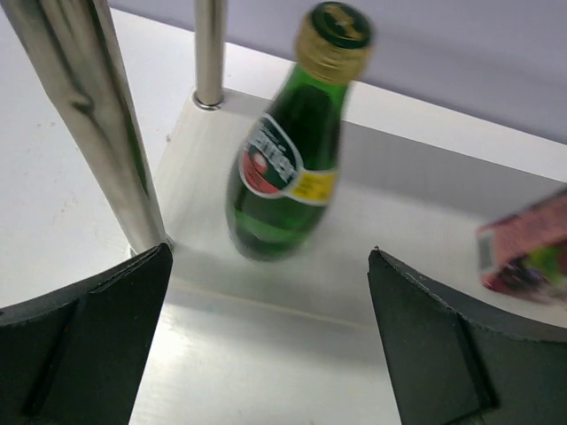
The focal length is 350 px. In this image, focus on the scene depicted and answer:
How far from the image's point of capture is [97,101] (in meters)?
0.111

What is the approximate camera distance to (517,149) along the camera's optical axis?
0.481 metres

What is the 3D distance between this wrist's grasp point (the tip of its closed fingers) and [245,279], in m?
0.121

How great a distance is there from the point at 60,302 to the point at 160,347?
230mm

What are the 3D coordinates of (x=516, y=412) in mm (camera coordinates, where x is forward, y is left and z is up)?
(61, -42, -35)

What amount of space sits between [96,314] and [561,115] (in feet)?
1.944

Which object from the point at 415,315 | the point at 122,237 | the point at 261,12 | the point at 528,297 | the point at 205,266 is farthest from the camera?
the point at 261,12

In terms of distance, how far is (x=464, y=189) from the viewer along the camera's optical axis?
13.56 inches

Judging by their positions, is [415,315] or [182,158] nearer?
[415,315]

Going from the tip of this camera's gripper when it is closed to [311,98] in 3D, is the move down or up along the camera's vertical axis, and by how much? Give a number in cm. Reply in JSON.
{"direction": "up", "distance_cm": 6.7}

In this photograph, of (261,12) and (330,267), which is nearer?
(330,267)

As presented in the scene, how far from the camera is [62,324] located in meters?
0.077

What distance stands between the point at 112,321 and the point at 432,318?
0.290 ft

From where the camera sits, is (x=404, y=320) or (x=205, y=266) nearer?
(x=404, y=320)

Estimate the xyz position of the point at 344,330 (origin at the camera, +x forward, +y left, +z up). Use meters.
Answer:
(0.326, -0.058, -0.109)

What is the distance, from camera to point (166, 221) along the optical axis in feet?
0.886

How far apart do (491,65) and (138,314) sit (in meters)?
0.485

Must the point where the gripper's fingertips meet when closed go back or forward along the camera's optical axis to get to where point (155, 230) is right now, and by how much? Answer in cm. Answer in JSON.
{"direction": "forward", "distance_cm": 6.5}

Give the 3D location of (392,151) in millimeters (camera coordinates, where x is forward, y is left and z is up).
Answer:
(348, -110, 63)

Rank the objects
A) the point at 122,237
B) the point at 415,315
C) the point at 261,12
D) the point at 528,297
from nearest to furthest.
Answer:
the point at 415,315 < the point at 528,297 < the point at 122,237 < the point at 261,12

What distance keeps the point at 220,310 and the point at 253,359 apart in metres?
0.052

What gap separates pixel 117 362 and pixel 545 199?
0.981 feet

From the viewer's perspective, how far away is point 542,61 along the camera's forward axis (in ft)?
1.335

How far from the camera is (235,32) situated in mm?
449

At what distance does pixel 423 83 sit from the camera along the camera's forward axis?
1.522 feet

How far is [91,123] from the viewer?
0.391 feet

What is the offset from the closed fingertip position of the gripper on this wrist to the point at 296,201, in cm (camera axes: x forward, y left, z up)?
(3.8, -1.4, 2.5)
